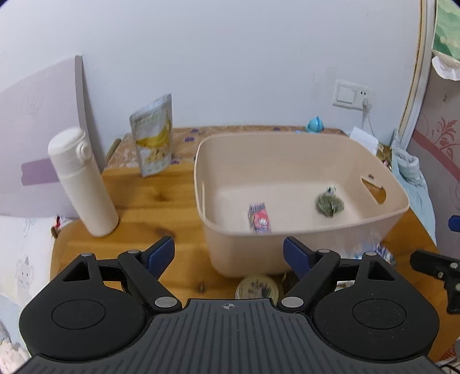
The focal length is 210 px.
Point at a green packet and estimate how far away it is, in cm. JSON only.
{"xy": [330, 203], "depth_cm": 35.3}
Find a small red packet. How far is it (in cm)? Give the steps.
Position in the image: (259, 221)
Edges: (249, 220), (268, 216)
Size in the image = √((268 - 249)² + (220 - 216)²) = 19 px
True size ≈ 3.1 cm
Distance from the camera = focal length · true size / size in the image = 210 · 3.1 / 19 = 34.3 cm
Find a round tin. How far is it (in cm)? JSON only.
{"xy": [259, 287], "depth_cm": 24.8}
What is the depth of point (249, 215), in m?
0.355
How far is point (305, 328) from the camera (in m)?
0.047
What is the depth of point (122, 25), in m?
0.408
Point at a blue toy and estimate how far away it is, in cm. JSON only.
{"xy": [315, 125], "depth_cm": 56.8}
